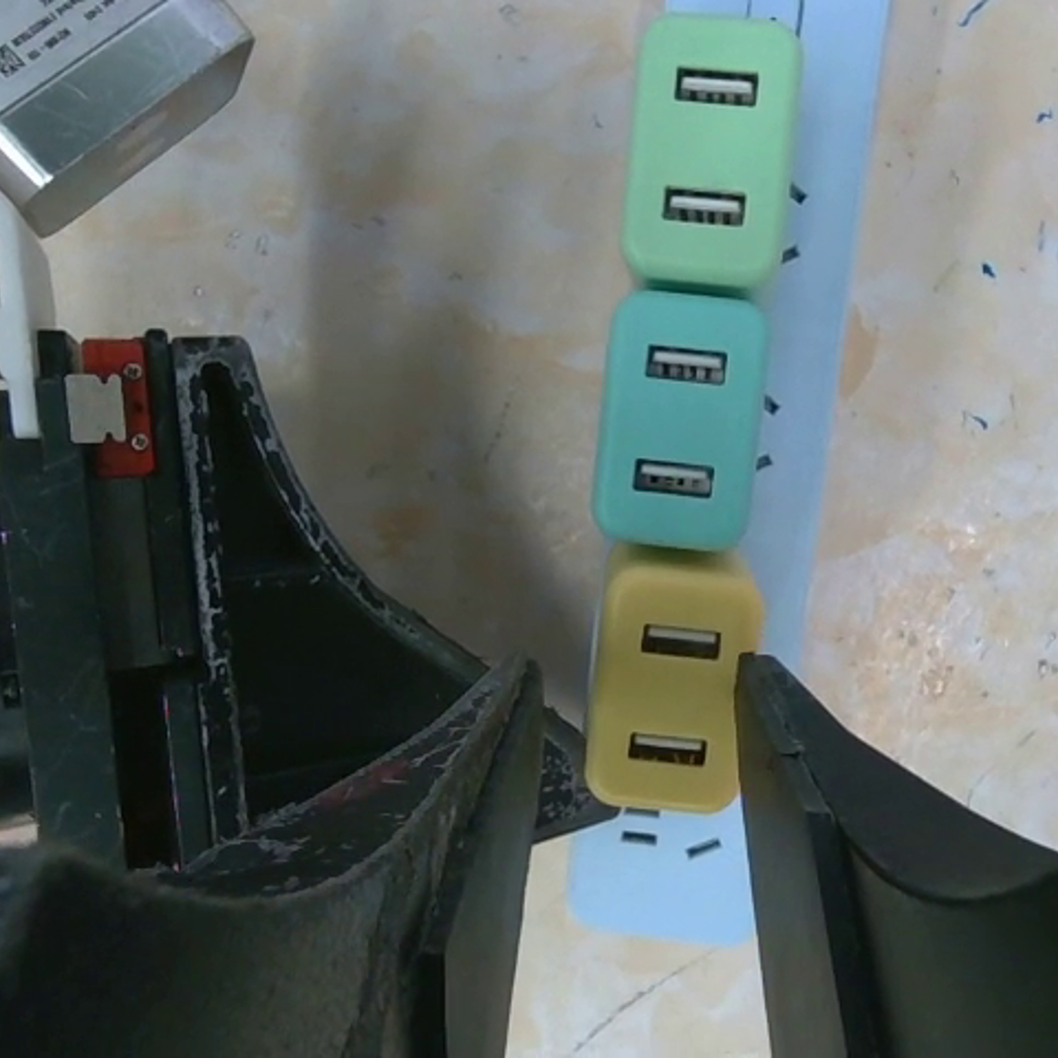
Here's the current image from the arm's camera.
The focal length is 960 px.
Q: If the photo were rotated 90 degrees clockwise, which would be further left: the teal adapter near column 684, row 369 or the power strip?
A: the power strip
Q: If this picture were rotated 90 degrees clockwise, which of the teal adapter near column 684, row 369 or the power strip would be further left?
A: the power strip
